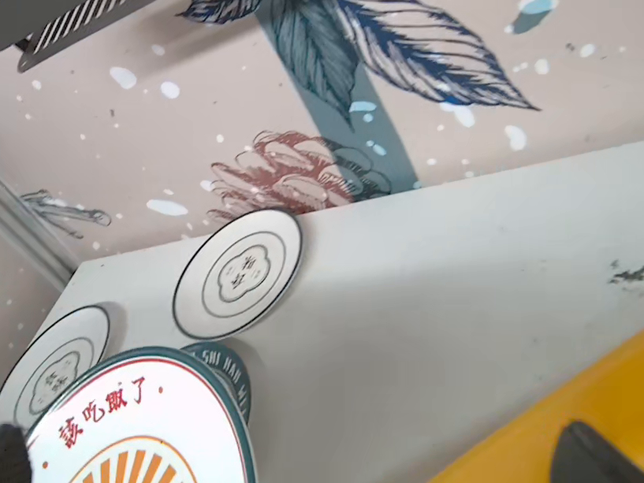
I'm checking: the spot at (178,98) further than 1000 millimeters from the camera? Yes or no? No.
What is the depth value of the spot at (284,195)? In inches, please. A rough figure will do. Approx. 27 inches.
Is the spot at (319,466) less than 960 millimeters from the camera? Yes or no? Yes.
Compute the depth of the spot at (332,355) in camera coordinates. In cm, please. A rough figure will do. Approx. 52 centimeters.
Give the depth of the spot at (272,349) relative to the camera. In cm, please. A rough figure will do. Approx. 56 centimeters.
